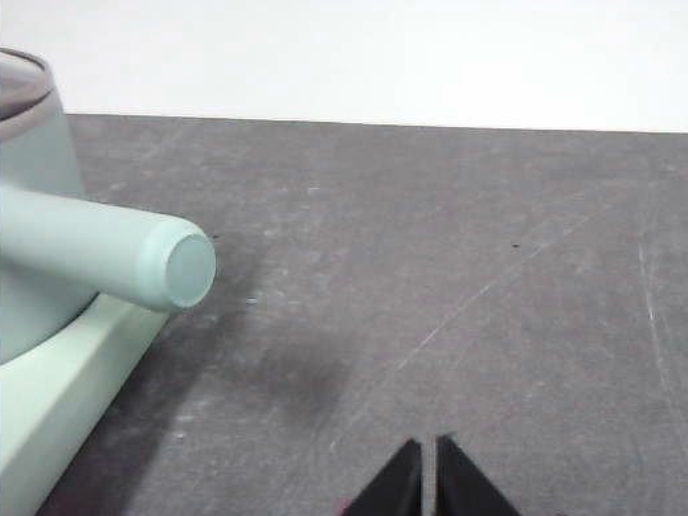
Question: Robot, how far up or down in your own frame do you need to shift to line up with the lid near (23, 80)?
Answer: up by 7.4 cm

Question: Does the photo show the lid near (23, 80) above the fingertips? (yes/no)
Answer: yes

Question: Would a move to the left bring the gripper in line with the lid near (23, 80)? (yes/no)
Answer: yes

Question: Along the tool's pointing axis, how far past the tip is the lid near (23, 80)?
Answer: 14.7 cm

